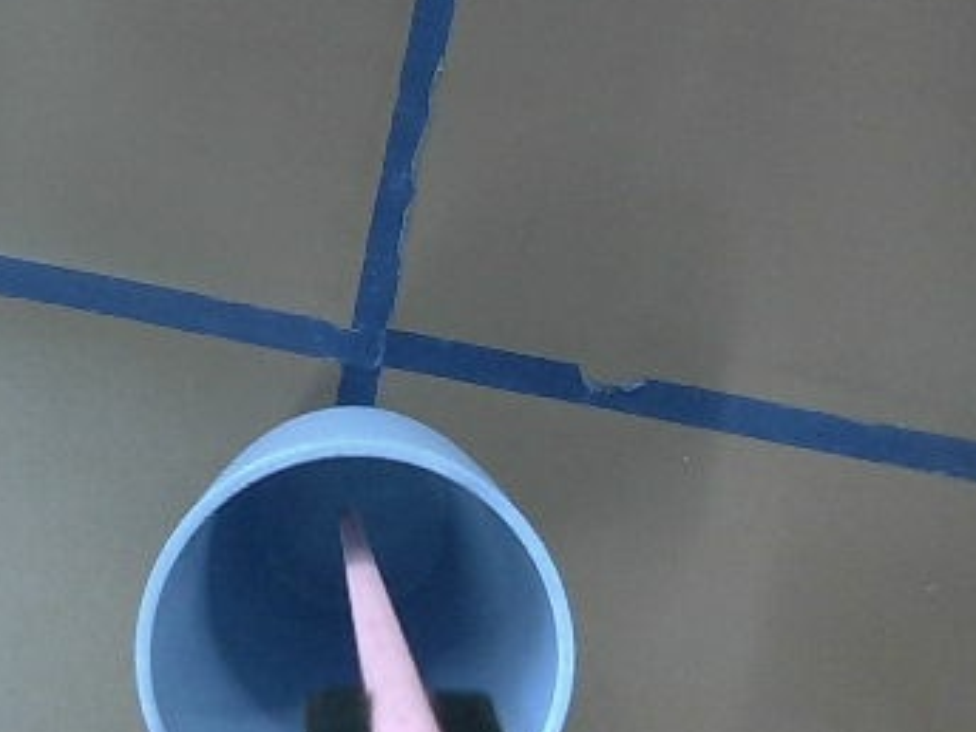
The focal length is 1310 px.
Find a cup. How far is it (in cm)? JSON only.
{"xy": [455, 526], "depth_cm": 32.5}
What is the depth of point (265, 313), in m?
0.338
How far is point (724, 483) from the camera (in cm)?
33.5
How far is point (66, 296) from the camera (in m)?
0.341
